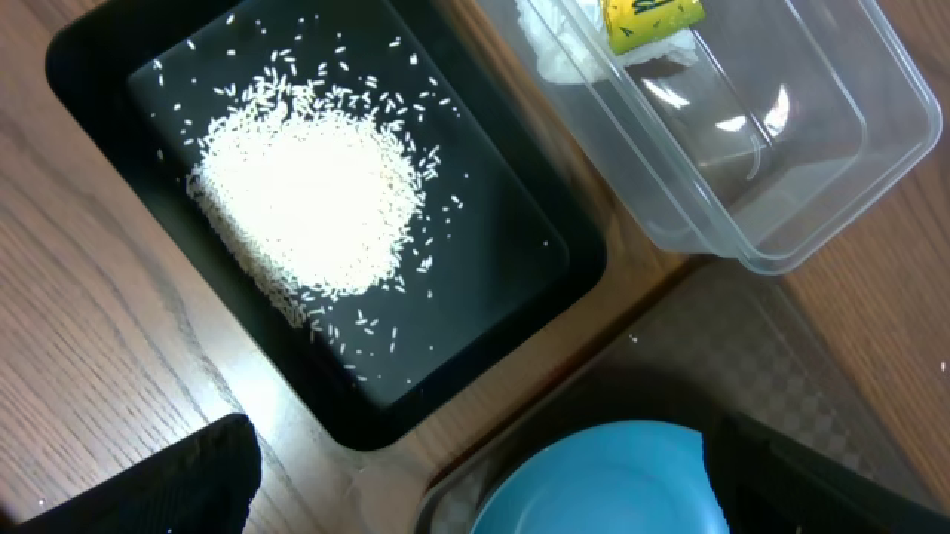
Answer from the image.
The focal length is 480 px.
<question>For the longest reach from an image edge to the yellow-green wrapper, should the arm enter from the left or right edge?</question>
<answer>left</answer>
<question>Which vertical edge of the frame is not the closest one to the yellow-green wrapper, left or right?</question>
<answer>left</answer>
